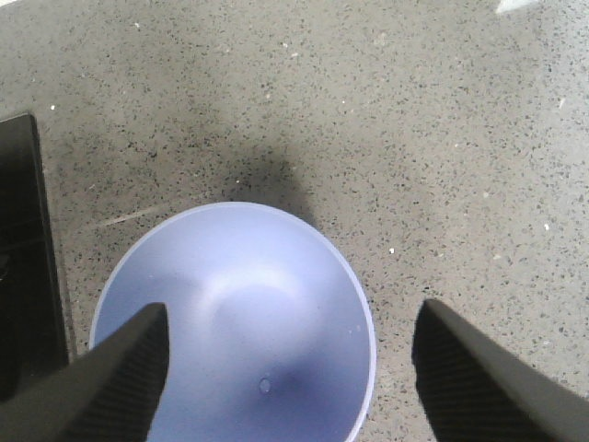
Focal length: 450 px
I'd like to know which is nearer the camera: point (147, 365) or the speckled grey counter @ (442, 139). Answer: point (147, 365)
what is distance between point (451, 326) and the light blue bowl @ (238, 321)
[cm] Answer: 21.5cm
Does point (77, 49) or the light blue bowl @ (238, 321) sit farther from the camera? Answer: point (77, 49)
